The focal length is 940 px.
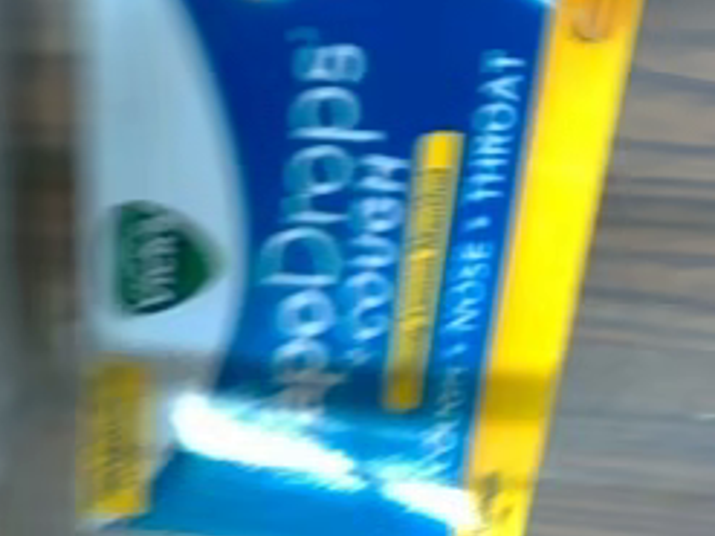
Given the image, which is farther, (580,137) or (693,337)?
(693,337)

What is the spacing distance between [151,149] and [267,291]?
0.099 feet

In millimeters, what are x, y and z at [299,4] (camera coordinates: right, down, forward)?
(-9, -39, 142)

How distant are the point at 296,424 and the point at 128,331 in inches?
1.33

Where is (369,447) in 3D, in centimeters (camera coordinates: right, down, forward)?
(0.1, 3.2, 16.8)

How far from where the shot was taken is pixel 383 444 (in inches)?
6.60

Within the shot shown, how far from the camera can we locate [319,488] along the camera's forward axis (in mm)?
170

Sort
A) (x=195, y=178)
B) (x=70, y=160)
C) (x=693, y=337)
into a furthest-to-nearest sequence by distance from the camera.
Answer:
(x=693, y=337) → (x=70, y=160) → (x=195, y=178)

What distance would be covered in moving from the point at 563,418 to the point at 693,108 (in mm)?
66

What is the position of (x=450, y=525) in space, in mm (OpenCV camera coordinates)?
(16, 47, 175)

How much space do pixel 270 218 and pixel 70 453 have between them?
87mm

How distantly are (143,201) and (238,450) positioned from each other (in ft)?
0.159

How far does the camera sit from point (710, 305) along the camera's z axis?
0.199m

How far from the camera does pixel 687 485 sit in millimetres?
215

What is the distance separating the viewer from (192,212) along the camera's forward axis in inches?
5.94

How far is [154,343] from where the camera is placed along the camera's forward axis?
6.23 inches

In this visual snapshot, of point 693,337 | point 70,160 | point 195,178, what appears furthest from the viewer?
point 693,337

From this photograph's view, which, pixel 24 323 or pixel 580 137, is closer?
pixel 580 137

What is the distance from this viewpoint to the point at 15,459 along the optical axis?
203 millimetres

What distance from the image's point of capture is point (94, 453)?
0.544 ft

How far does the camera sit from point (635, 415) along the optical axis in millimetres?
207

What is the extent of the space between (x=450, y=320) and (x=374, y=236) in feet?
0.063
